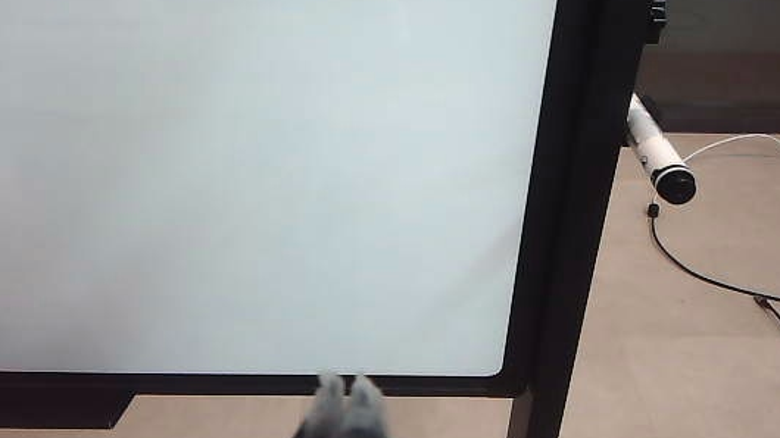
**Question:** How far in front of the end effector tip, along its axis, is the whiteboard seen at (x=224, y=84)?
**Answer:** around 8.5 inches

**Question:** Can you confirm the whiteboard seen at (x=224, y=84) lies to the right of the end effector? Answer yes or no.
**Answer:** no

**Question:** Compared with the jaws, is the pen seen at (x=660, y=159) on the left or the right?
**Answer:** right

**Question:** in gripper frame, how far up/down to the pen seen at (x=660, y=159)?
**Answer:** down 2.9 inches

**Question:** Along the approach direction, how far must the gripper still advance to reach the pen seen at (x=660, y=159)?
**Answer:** around 7.0 inches

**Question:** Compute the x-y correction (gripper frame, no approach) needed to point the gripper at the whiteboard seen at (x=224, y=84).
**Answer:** left 3.2 inches and down 2.3 inches

